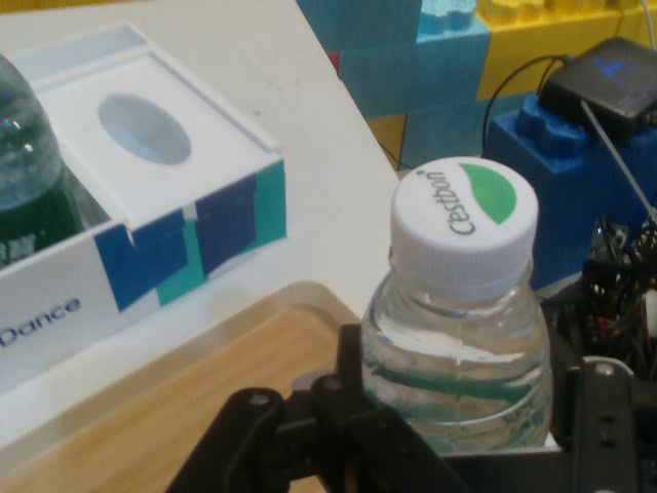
[request] is the box at <155, 205> further away than 50 cm from cam
[reply] Nope.
[request] Which has more distance from the camera: the spot at <422, 456> or the tray at <155, 412>?
[reply] The tray at <155, 412>.
[request] Is the spot at <87, 384> nearer to the camera than the spot at <425, 77>, or the other way round?
[reply] The spot at <87, 384>.
[request] Please determine how far apart the tray at <155, 412> and the box at <155, 205> are.
[reply] 11.3 cm.
[request] Which object, the spot at <103, 69> or the spot at <215, 217>, has more distance to the camera?
[reply] The spot at <103, 69>.
